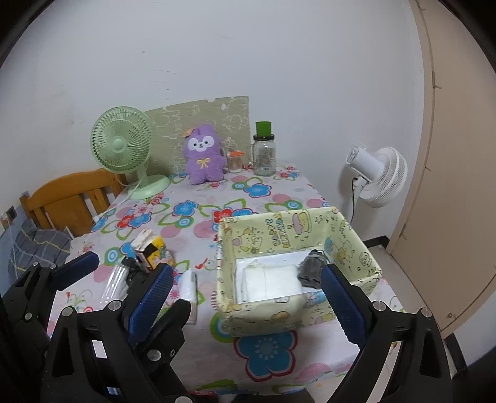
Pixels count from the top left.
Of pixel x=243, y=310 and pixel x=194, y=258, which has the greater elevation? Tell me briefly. It's pixel x=243, y=310.
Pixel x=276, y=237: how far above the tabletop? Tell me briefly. It's 57 millimetres up.
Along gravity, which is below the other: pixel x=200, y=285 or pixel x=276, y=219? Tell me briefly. It's pixel x=200, y=285.
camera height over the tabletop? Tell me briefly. The camera is at 268 millimetres.
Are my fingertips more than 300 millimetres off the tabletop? No.
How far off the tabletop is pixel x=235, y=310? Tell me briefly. It's 98 millimetres up.
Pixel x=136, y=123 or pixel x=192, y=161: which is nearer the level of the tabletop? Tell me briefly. Pixel x=192, y=161 is lower.
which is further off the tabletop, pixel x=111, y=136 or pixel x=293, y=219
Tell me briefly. Pixel x=111, y=136 is higher.
